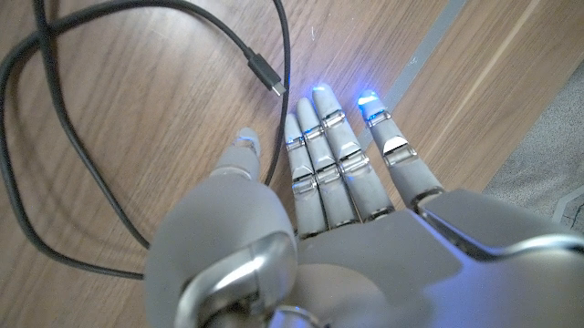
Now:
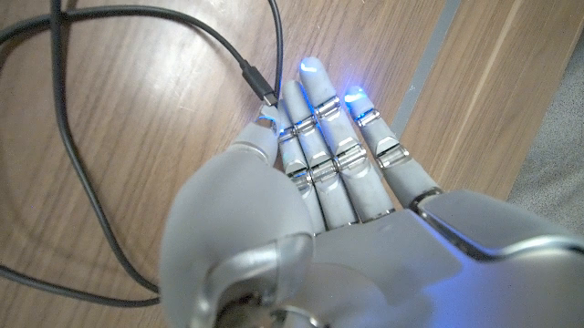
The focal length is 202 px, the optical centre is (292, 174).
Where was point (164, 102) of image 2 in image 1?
[132, 19]
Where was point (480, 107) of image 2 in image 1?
[478, 97]
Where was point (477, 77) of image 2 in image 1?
[483, 64]
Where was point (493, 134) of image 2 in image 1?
[484, 127]
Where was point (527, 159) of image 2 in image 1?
[510, 159]
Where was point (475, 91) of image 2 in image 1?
[478, 78]
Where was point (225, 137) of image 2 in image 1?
[203, 75]
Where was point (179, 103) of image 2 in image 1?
[150, 24]
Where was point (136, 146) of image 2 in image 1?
[98, 65]
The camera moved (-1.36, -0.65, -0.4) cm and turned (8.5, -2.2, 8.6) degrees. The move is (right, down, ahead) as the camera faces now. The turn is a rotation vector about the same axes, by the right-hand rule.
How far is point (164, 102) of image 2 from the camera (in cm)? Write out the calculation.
In image 1: (132, 19)
Lens distortion: small, but non-square pixels can throw off triangulation
Estimated depth ~ 14.3 cm
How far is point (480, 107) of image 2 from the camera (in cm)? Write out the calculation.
In image 1: (478, 97)
Lens distortion: small, but non-square pixels can throw off triangulation
Estimated depth ~ 26.9 cm
